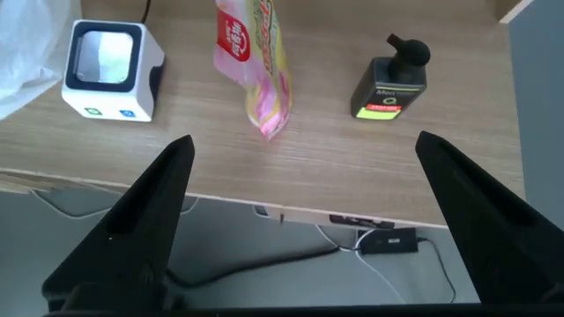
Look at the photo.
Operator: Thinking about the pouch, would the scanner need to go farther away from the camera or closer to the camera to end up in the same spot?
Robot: closer
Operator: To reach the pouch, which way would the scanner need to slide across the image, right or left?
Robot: right
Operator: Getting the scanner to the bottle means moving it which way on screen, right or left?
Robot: right
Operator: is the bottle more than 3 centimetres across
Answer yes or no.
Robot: yes
